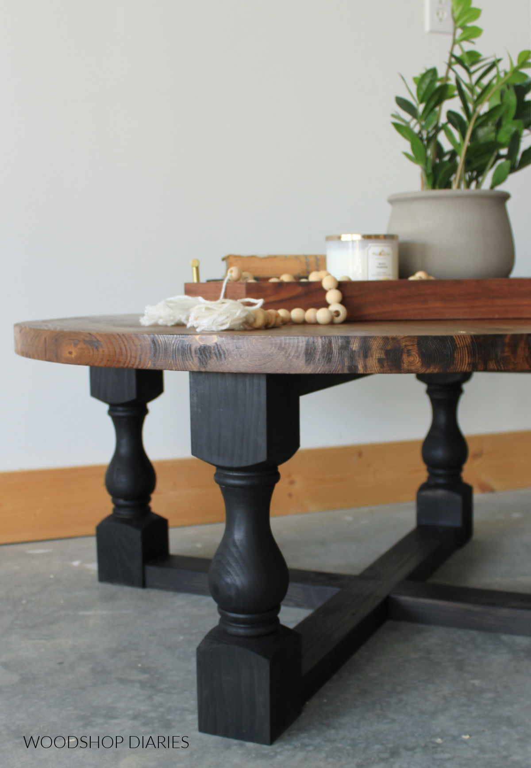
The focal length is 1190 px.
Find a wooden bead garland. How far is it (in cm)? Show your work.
Position in the image: (311, 313)
Opposite edges: (252, 323), (342, 295)
Size in pixels = sqrt((342 - 252)^2 + (323 - 295)^2) = 94 px
Actual size: about 11.1 cm
Depth = focal length * actual size / size in pixels = 1190 * 11.1 / 94 = 140.5 cm
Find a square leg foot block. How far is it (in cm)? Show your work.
Position in the image: (249, 684)
Opposite edges: (217, 735), (283, 627)
Size in pixels = sqrt((283 - 217)^2 + (735 - 627)^2) = 127 px
Actual size: about 14.3 cm
Depth = focal length * actual size / size in pixels = 1190 * 14.3 / 127 = 134.0 cm
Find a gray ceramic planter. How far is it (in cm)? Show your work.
Position in the image: (453, 233)
Opposite edges: (389, 223), (512, 240)
Size in pixels = sqrt((512 - 389)^2 + (240 - 223)^2) = 124 px
Actual size: about 16.9 cm
Depth = focal length * actual size / size in pixels = 1190 * 16.9 / 124 = 162.2 cm
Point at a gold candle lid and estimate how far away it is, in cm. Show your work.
Position in the image: (360, 237)
Opposite edges: (325, 238), (398, 237)
Size in pixels = sqrt((398 - 325)^2 + (238 - 237)^2) = 73 px
Actual size: about 9.5 cm
Depth = focal length * actual size / size in pixels = 1190 * 9.5 / 73 = 154.9 cm
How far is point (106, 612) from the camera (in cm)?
172.5
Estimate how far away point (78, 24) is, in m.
2.070
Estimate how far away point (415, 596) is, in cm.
165.8
